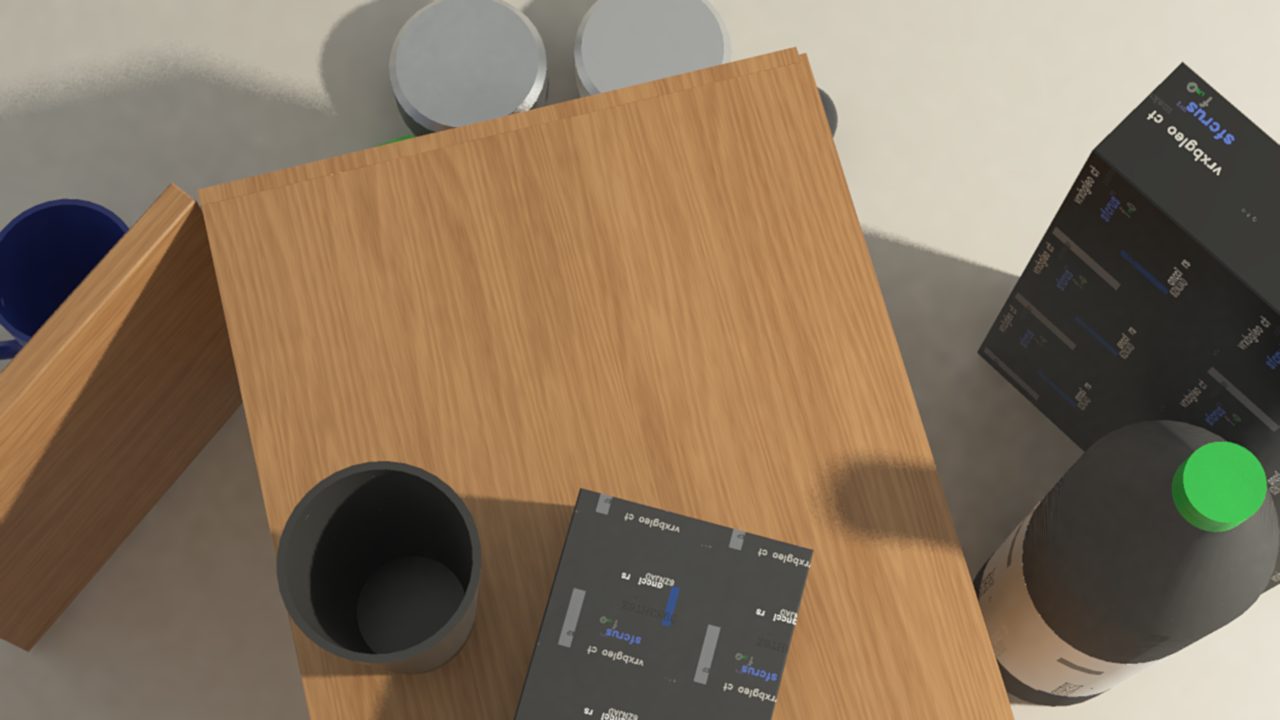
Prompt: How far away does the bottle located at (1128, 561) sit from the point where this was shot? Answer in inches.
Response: 29.8 inches

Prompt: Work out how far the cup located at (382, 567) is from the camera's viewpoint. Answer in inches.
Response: 30.9 inches

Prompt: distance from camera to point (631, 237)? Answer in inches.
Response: 32.6 inches

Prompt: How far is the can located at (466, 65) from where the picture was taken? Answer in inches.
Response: 41.7 inches

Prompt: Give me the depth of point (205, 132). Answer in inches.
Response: 42.7 inches

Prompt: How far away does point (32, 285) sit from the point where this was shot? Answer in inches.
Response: 39.5 inches

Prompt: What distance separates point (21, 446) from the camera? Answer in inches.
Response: 33.0 inches

